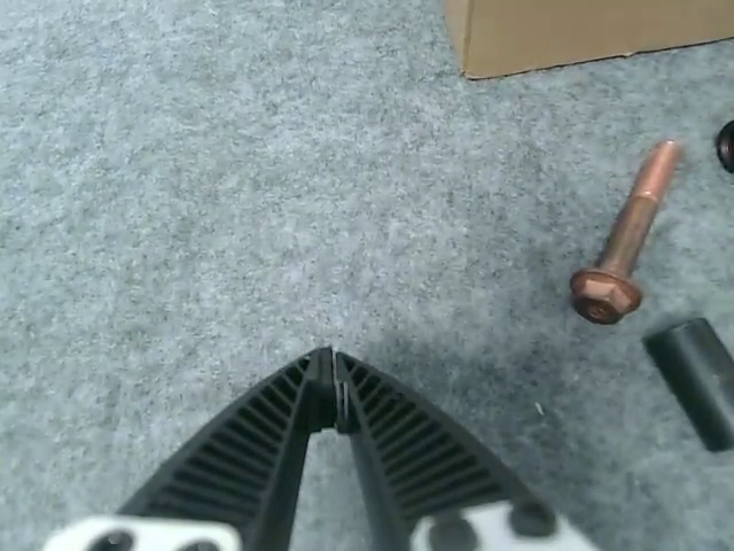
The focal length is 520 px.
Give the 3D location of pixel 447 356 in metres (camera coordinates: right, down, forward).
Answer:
(0.027, 0.026, 0.156)

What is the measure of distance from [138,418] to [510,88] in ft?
0.536

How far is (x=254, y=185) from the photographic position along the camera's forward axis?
17.9 cm

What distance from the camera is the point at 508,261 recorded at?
16.3 centimetres

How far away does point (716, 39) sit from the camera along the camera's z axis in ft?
0.582

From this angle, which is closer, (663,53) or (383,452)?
(383,452)

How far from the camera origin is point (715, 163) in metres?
0.165

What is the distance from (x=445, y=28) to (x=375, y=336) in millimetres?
118

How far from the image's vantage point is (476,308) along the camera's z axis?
0.160 metres

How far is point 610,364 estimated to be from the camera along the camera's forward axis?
150mm

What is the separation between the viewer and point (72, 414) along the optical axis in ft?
0.529

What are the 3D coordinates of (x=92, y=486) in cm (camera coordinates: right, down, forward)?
(-7.7, 6.3, 15.3)

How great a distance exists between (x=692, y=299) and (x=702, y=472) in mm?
48

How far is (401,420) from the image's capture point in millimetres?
103

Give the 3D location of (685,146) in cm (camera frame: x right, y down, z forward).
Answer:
(10.6, -4.0, 16.8)

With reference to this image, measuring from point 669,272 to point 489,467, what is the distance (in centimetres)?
10.4

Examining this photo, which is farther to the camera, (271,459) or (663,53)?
(663,53)

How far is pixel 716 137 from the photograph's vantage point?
168 mm

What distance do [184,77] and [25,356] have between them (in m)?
0.114

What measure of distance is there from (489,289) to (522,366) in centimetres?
2.5

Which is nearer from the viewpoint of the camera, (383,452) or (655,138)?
(383,452)
